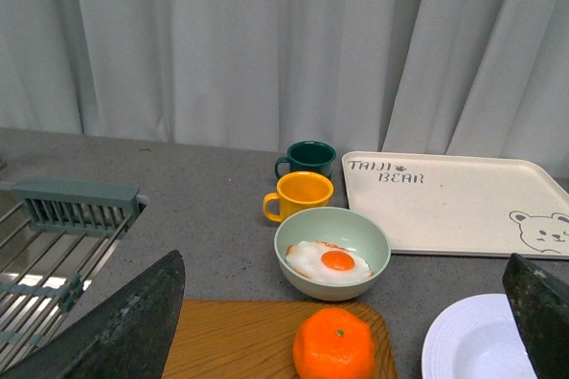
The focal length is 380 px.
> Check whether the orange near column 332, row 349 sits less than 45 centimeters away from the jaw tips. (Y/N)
Y
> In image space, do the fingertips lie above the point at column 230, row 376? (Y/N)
Y
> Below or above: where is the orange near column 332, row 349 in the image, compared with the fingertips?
below
